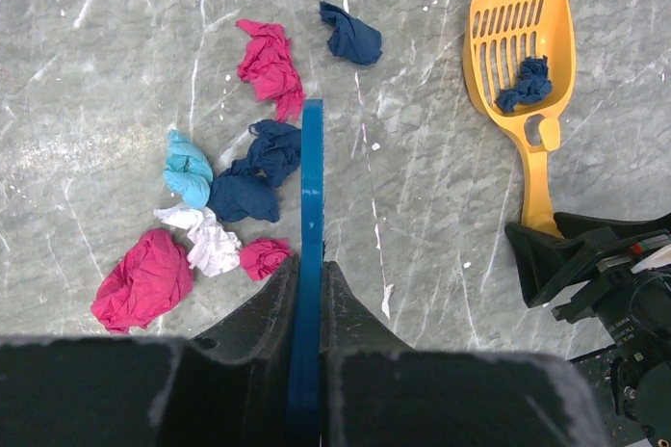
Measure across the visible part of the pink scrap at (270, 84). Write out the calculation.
Real size ≈ 7.3 cm
Edges: (254, 21), (280, 120)
Size in pixels = √((280 − 254)² + (120 − 21)²) = 102 px
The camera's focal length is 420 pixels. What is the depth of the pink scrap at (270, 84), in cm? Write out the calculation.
Distance = focal length × real size ÷ size in pixels = 420 × 7.3 ÷ 102 = 30.1 cm
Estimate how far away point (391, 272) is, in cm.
36.6
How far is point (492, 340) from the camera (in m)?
0.408
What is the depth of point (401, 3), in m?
0.337
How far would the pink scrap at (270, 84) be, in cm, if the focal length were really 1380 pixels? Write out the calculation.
Distance = focal length × real size ÷ size in pixels = 1380 × 7.3 ÷ 102 = 98.8 cm
